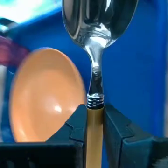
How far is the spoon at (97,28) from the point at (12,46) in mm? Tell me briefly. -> Somewhere around 363 mm.
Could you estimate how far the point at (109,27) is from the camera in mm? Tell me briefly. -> Somewhere near 95 mm.
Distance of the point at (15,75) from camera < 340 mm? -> No
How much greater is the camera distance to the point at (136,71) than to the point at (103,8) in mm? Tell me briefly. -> Estimated 158 mm.
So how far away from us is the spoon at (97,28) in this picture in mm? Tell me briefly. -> Around 95 mm.
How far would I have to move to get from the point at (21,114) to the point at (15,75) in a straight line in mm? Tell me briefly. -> 137 mm
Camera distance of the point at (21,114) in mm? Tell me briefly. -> About 393 mm.
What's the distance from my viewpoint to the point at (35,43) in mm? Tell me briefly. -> Around 424 mm.
